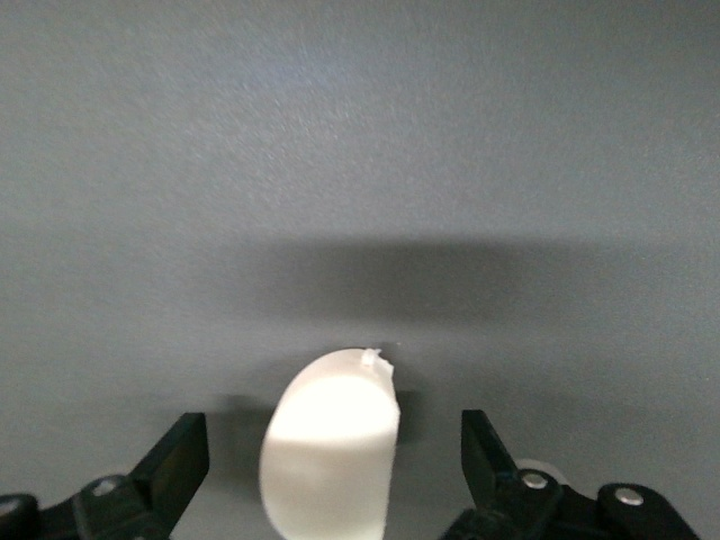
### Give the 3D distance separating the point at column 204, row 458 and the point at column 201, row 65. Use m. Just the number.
0.133

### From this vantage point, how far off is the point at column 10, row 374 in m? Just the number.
0.162

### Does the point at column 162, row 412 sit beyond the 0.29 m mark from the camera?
No.

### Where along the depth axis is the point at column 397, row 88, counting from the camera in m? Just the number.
0.145

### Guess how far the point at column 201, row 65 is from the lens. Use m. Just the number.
0.145

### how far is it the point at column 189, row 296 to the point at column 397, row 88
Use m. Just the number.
0.103

